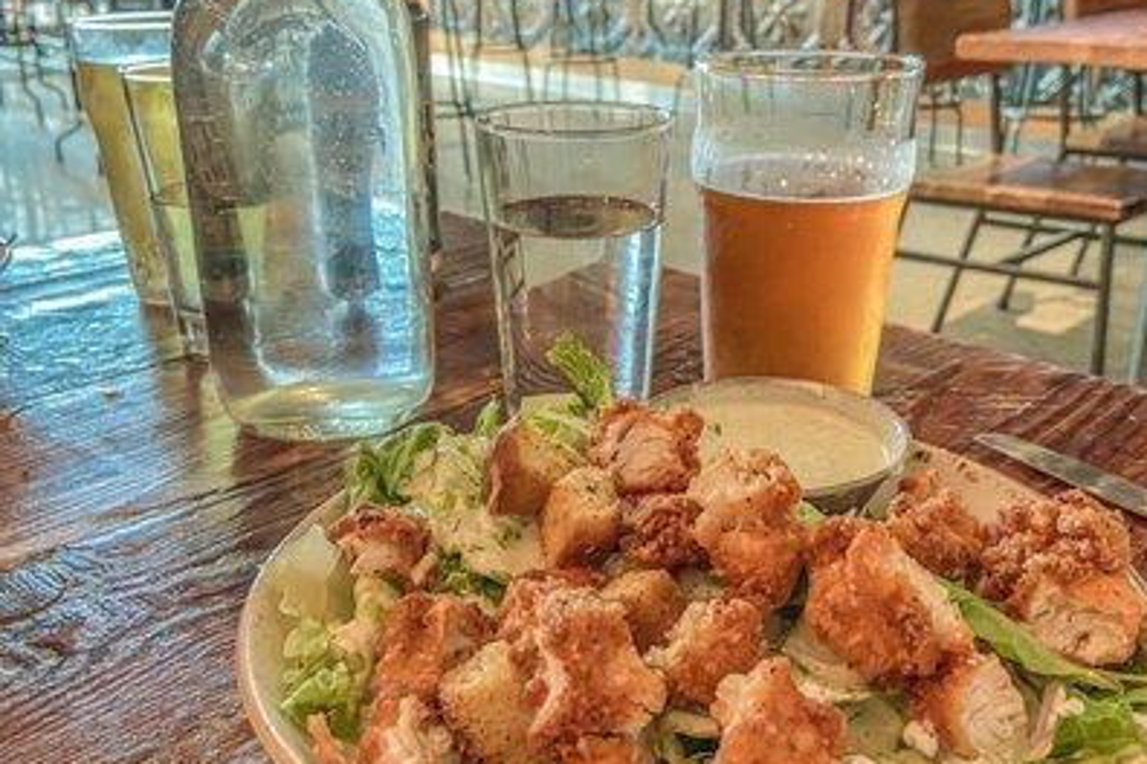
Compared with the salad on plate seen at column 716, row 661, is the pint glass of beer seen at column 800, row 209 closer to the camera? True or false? false
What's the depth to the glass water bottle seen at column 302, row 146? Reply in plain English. Somewhere near 70.9 centimetres.
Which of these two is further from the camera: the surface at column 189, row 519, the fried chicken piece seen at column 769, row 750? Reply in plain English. The surface at column 189, row 519 is farther.
